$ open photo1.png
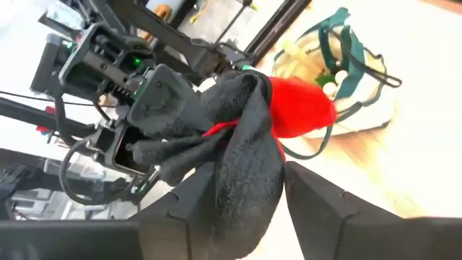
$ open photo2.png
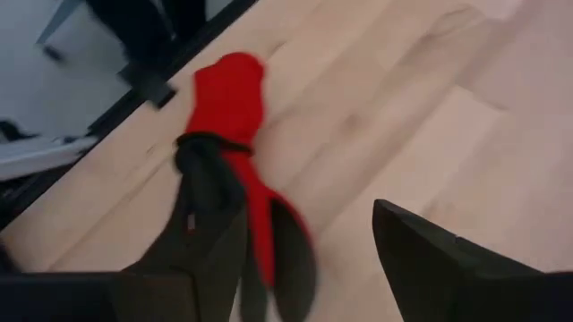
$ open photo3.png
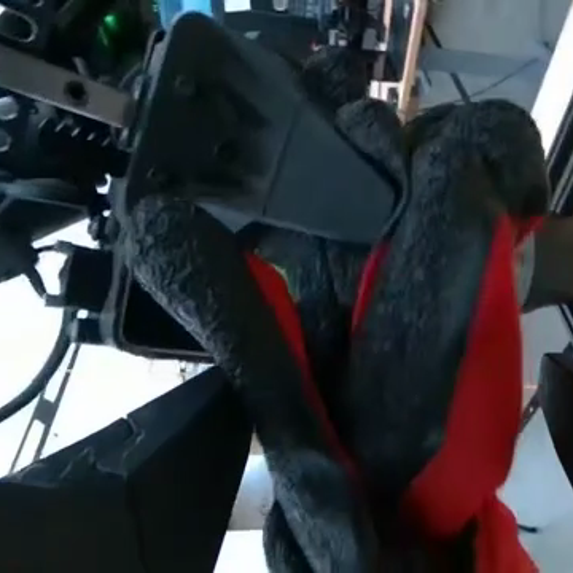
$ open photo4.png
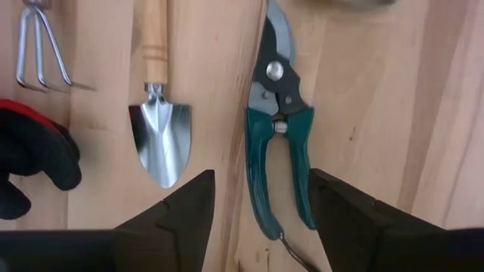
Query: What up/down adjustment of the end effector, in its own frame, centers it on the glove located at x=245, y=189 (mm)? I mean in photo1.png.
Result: 3mm down
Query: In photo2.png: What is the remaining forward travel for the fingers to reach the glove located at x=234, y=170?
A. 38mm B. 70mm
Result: B
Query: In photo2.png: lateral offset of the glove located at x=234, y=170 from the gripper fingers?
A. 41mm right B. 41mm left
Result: B
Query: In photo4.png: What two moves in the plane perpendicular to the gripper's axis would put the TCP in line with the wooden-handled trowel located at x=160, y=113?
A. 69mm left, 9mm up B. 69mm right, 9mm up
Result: A
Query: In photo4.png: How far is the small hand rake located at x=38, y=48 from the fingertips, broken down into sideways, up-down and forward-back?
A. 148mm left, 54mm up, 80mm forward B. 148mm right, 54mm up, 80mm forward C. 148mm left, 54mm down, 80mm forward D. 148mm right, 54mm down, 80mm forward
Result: A
